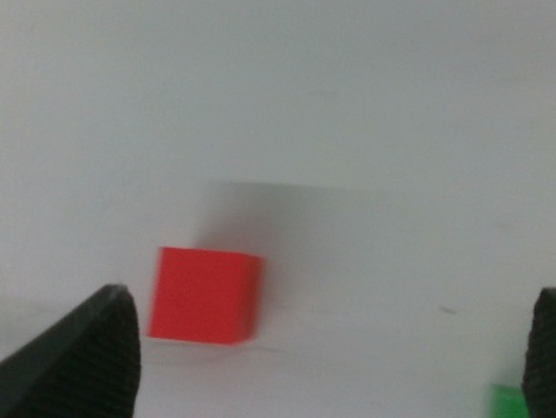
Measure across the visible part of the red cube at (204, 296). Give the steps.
True span ≈ 4.8 cm
Edges: (200, 340), (209, 251)
Span in pixels = √((209 − 200)² + (340 − 251)²) = 89 px
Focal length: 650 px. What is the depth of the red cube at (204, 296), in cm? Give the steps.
Distance = focal length × true span ÷ span in pixels = 650 × 4.8 ÷ 89 = 35.1 cm
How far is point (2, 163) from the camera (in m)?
0.457
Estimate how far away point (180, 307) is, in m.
0.354
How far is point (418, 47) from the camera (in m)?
0.430
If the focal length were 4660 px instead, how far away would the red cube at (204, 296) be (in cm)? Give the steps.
Distance = focal length × true span ÷ span in pixels = 4660 × 4.8 ÷ 89 = 251.3 cm
